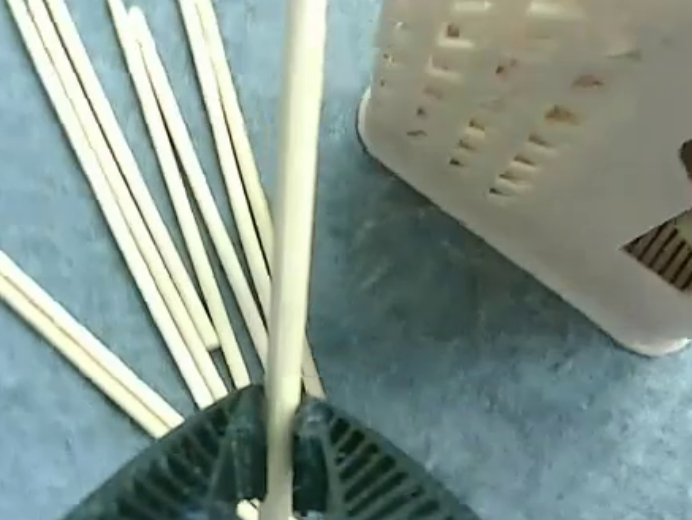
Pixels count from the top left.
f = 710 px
range point <241, 122> to point <38, 400> (cm) = 12.1
point <190, 105> / point <257, 251> distance (cm) = 6.1
point <323, 195> depth (from camera) (cm) = 26.1
estimated depth of point <241, 122> (cm) = 26.2
depth diff point <38, 400> - point <203, 420> (cm) = 12.6
point <257, 251> camera depth (cm) = 25.2
point <94, 230> distance from lens (cm) = 25.4
depth reading for point <190, 105> (cm) = 26.4
